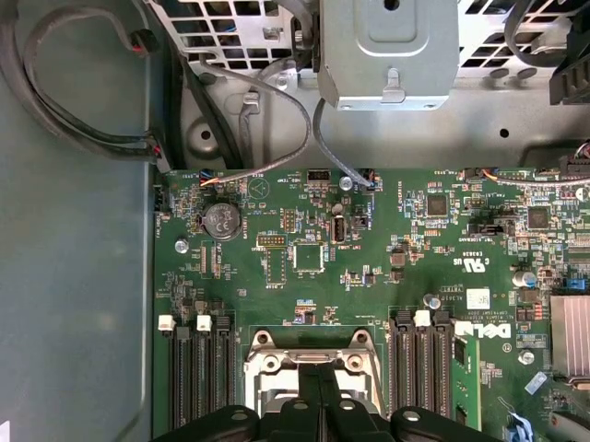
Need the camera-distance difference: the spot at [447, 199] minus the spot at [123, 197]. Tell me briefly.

Roughly 2.9 centimeters farther from the camera.

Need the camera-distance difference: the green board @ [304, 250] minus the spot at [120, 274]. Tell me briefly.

Roughly 3.2 centimeters farther from the camera.

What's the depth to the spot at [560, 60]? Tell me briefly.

Somewhere near 18.1 centimeters.

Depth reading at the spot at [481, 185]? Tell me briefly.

Around 20.8 centimeters.

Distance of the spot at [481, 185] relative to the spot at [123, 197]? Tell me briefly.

Approximately 19.5 centimeters.

